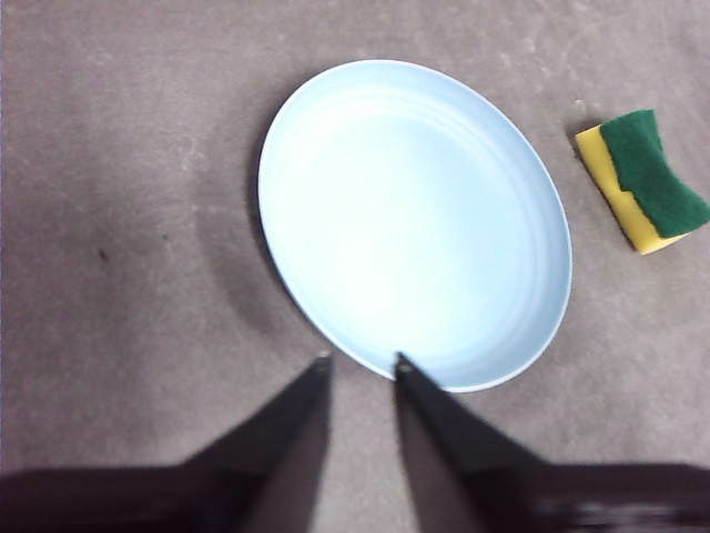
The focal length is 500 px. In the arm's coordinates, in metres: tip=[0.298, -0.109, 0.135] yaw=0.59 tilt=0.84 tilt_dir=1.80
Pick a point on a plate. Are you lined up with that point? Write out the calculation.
Plate: pixel (417, 233)
Spot straight below the gripper: (266, 423)
Gap right in the image ≈ 0.081 m
Gap up in the image ≈ 0.113 m
Image right, in the arm's axes = (cos(yaw), sin(yaw)) = (cos(0.59), sin(0.59)) = (0.831, 0.556)
Image up, in the arm's axes = (-sin(yaw), cos(yaw)) = (-0.556, 0.831)
Move = gap right × image right + gap up × image up = 0.081 × (0.831, 0.556) + 0.113 × (-0.556, 0.831) = (0.004, 0.139) m
Goal = tip + move = (0.298, -0.109) + (0.004, 0.139) = (0.302, 0.030) m
Distance to move = √(0.004² + 0.139²) = 0.139 m
Lined up (within 0.02 m)? 0.139 ≥ 0.02, so no
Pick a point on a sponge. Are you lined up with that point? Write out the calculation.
Sponge: pixel (657, 210)
Spot straight below the gripper: (266, 423)
Gap right in the image ≈ 0.276 m
Gap up in the image ≈ 0.161 m
Image right, in the arm's axes = (cos(yaw), sin(yaw)) = (cos(0.59), sin(0.59)) = (0.831, 0.556)
Image up, in the arm's axes = (-sin(yaw), cos(yaw)) = (-0.556, 0.831)
Move = gap right × image right + gap up × image up = 0.276 × (0.831, 0.556) + 0.161 × (-0.556, 0.831) = (0.140, 0.287) m
Goal = tip + move = (0.298, -0.109) + (0.140, 0.287) = (0.438, 0.178) m
Distance to move = √(0.140² + 0.287²) = 0.319 m
Lined up (within 0.02 m)? 0.319 ≥ 0.02, so no
